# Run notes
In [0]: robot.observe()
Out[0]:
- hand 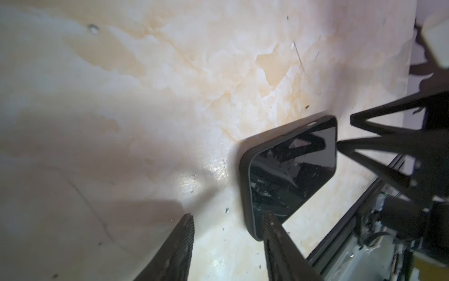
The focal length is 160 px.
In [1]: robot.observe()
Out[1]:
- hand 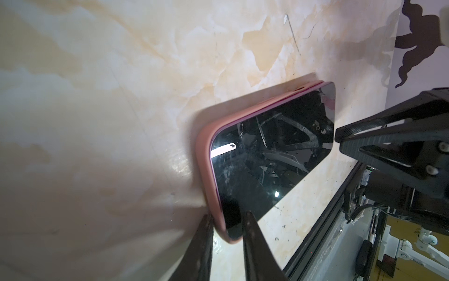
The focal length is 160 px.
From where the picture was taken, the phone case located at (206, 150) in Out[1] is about 77 millimeters away.
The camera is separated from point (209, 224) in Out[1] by 82 millimeters.
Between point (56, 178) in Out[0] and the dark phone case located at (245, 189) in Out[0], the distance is 103 millimeters.
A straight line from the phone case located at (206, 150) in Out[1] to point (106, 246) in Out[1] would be 55 millimeters long.
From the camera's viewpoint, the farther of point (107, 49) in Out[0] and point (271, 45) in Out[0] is point (271, 45) in Out[0].
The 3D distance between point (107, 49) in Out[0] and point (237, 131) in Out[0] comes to 84 millimeters.
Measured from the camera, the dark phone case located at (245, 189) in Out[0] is 119 millimeters away.
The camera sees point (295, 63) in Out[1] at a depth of 134 millimeters.
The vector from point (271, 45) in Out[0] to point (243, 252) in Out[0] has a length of 163 millimeters.
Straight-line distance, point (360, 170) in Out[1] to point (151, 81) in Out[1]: 422 millimeters.
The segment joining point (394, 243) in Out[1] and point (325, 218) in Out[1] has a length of 1197 millimeters.
